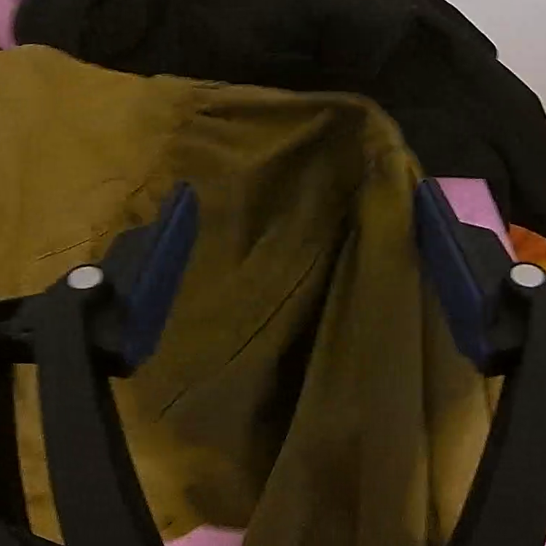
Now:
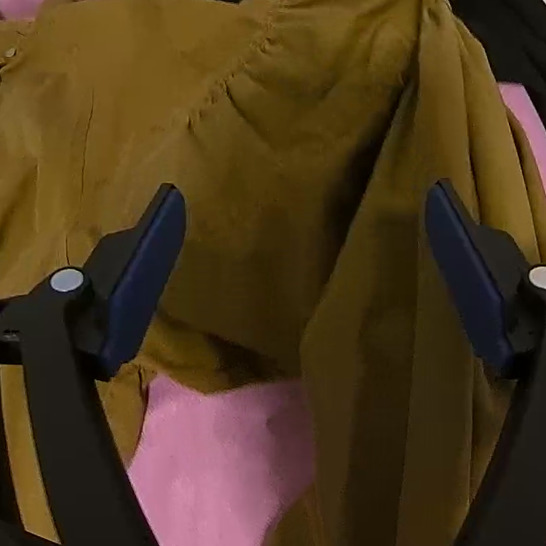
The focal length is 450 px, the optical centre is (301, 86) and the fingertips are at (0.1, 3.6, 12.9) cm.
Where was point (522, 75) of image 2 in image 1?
[475, 161]
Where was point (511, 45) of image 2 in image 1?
[463, 123]
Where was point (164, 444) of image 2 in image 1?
out of view
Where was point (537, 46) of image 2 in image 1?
[493, 120]
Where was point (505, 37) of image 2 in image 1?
[457, 114]
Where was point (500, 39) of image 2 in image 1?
[451, 117]
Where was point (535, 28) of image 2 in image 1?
[491, 99]
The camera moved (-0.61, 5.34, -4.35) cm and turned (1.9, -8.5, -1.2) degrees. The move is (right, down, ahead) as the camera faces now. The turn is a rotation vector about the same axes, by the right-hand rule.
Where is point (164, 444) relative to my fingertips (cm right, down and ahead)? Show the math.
In image 1: out of view, so can't triangulate
Depth by eye ≈ 14.1 cm
Right of the camera ≈ -5.9 cm
Down from the camera ≈ 15.5 cm
From the fingertips = (right, down, depth) − fingertips = (-5.9, 15.5, 14.1) − (0.1, 3.6, 12.9) = (-6.0, 11.9, 1.2) cm
Between the fingers? no
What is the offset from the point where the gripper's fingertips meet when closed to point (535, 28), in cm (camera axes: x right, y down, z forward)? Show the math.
In image 1: (491, 99)
Lens distortion: too large to triangulate
Depth by eye ≈ 24.1 cm
Right of the camera ≈ 13.9 cm
Down from the camera ≈ -3.5 cm
From the fingertips = (right, down, depth) − fingertips = (13.9, -3.5, 24.1) − (0.1, 3.6, 12.9) = (13.8, -7.1, 11.2) cm
Between the fingers? no
